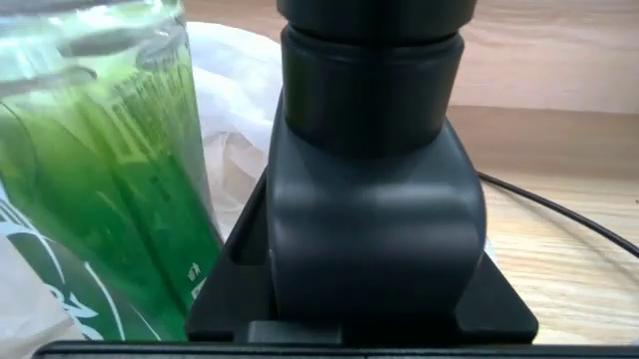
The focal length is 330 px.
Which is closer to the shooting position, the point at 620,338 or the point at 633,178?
the point at 620,338

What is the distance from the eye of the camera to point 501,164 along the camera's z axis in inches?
11.88

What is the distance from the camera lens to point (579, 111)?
1.145 ft

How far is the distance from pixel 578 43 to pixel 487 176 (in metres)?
0.164

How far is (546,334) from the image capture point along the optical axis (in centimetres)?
17.4

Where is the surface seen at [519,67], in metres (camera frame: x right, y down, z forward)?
(0.205, -0.115, 0.329)

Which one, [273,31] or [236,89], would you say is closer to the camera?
[236,89]

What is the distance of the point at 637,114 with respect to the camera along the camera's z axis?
34.3 cm

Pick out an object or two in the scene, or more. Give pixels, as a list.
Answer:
- bottle (101,171)

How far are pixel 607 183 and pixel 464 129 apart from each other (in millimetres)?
131

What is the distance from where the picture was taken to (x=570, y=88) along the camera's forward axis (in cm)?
33.6

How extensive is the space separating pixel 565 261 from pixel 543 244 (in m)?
0.016

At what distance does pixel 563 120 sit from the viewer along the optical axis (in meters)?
0.352

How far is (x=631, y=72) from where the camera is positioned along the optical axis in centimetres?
31.8

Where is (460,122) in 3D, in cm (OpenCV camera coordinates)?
(16.0, -6.5, 36.5)

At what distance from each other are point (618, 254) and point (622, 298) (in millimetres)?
40

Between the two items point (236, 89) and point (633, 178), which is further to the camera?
point (633, 178)

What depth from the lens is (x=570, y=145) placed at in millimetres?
325
